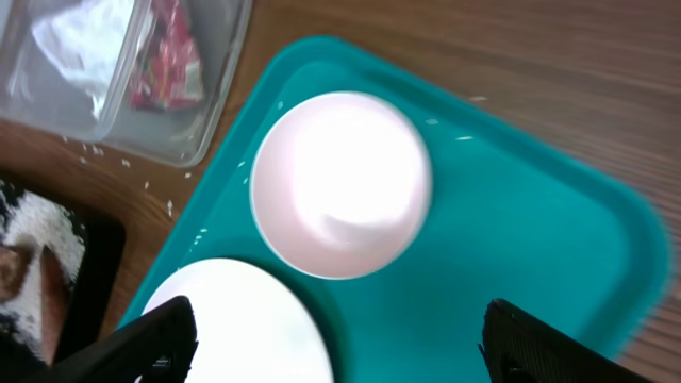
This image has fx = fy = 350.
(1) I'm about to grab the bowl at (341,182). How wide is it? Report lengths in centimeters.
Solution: 12.3 centimeters
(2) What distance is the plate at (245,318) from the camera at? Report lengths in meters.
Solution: It's about 0.277 meters away.
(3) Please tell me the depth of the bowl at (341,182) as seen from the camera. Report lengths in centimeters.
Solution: It's about 26.1 centimeters away.
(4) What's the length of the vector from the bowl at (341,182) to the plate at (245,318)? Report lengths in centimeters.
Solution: Around 13.5 centimeters.
